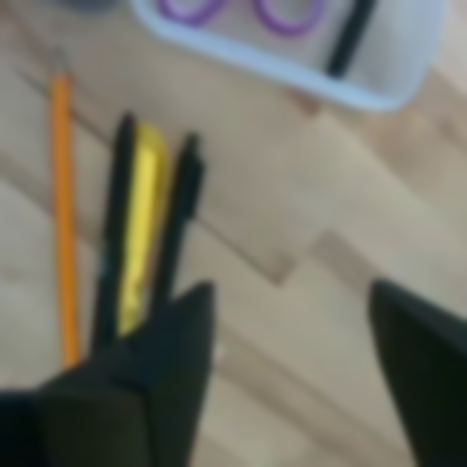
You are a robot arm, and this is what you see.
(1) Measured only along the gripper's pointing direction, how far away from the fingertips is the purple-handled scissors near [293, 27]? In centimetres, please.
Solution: Approximately 13.0 cm
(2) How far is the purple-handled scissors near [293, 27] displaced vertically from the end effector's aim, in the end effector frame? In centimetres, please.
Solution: 7.7 cm up
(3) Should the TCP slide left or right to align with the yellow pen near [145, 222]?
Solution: Left
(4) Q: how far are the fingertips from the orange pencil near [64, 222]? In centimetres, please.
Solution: Approximately 14.7 cm
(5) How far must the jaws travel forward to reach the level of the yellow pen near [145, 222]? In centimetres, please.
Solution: Approximately 10.0 cm
